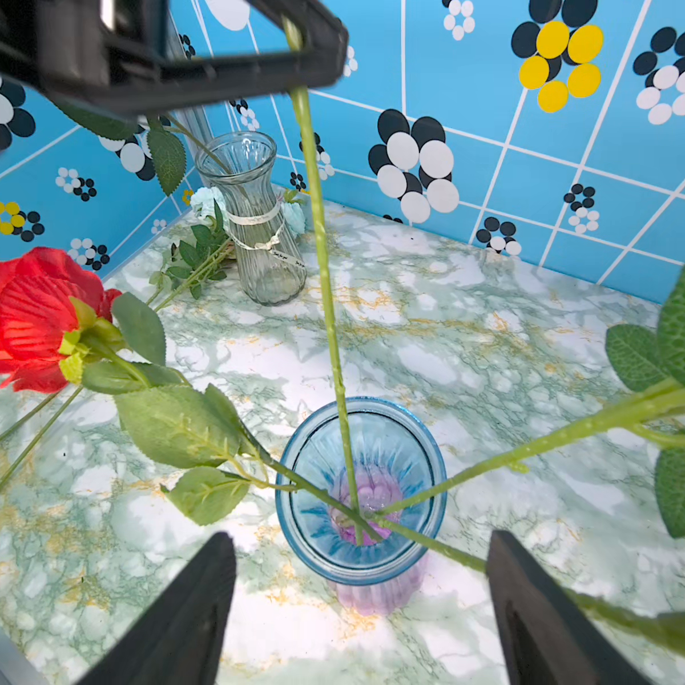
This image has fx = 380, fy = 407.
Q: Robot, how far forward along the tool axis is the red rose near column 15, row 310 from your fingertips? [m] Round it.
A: 0.11 meters.
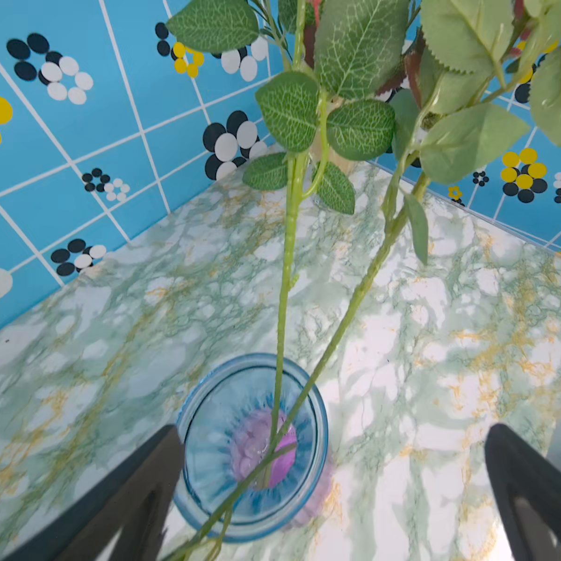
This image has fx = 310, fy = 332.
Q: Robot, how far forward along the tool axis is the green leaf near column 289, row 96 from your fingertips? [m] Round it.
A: 0.08 meters.
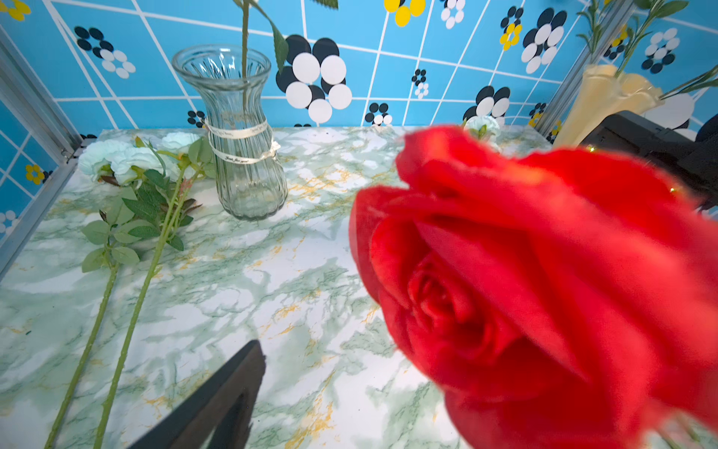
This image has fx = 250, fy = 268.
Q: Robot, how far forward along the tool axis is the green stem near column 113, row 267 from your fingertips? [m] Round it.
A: 0.19 meters.
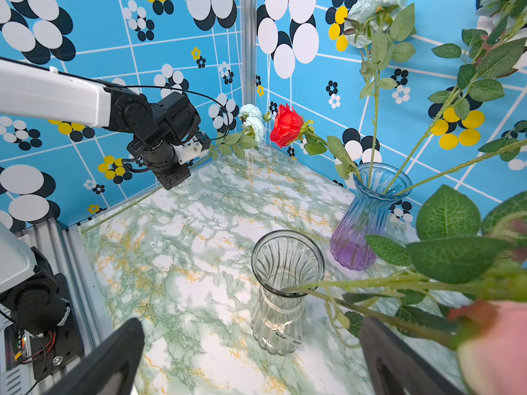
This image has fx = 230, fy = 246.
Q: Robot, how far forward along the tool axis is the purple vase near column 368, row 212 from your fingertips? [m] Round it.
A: 0.32 meters.
